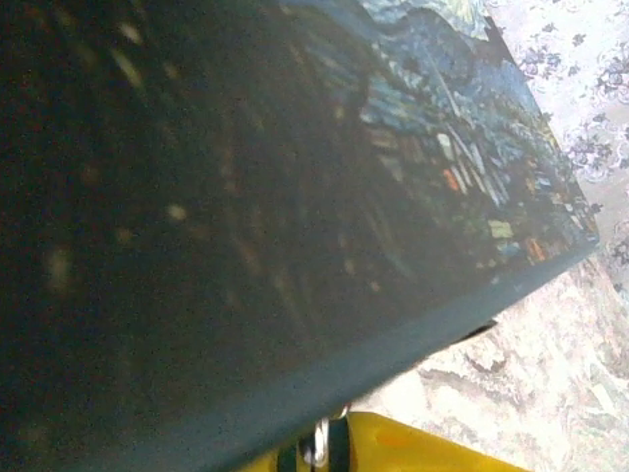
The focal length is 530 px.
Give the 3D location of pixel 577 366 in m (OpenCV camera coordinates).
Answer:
(0.163, 0.081, 0.326)

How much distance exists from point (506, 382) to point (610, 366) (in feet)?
0.664

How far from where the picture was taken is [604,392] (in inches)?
13.57

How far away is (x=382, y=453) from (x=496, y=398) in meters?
0.168

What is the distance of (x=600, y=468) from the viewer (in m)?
0.279

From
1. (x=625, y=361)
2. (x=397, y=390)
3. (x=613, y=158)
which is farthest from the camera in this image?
(x=613, y=158)

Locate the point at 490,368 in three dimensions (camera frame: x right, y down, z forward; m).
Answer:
(0.076, 0.057, 0.228)

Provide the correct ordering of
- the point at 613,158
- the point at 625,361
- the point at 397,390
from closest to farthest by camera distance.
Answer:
the point at 397,390 < the point at 625,361 < the point at 613,158

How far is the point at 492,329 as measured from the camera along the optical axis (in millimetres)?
250

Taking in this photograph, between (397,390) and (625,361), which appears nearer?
(397,390)

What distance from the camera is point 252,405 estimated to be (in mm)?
41

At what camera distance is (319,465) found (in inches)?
3.14

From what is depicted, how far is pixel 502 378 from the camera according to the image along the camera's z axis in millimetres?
233

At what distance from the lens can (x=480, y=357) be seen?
0.226 metres

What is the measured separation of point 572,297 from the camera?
1.271 ft

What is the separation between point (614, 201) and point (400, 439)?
1.958ft

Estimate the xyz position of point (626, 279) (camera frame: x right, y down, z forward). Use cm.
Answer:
(34.4, 4.8, 58.0)

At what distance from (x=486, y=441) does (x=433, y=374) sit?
36 millimetres

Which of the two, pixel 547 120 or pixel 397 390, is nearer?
pixel 397 390

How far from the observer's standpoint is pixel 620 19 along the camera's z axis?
55.7 centimetres

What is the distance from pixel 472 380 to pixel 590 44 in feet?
1.668

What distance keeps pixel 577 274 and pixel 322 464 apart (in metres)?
0.410
